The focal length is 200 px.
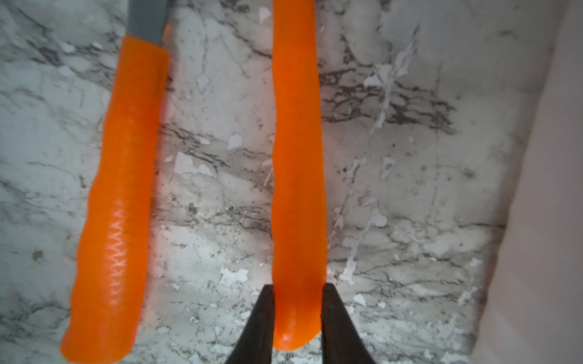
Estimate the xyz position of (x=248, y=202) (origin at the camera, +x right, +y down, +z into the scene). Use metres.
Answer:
(-0.021, 0.010, 0.099)

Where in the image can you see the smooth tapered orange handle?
[298,173]

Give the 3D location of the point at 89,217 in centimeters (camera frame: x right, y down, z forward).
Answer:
(-8.5, 1.4, 8.5)

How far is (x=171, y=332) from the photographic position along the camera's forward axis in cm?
12.2

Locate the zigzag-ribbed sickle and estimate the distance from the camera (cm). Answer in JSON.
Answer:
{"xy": [117, 204], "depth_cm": 8.4}

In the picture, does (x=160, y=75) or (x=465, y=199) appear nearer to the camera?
(x=160, y=75)

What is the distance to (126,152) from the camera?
3.14 inches

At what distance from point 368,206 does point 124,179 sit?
0.353 ft

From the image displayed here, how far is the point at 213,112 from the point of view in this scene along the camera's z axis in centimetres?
8.7

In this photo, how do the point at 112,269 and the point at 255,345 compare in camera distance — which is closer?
the point at 255,345

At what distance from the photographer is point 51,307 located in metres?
0.116

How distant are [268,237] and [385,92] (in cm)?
8.2

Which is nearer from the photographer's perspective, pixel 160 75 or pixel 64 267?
pixel 160 75

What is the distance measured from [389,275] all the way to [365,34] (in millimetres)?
110

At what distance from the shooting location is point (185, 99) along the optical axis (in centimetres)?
8.5

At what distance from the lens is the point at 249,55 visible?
0.264 ft

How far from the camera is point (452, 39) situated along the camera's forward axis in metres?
0.080

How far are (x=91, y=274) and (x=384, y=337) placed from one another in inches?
6.25

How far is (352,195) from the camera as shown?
0.098m
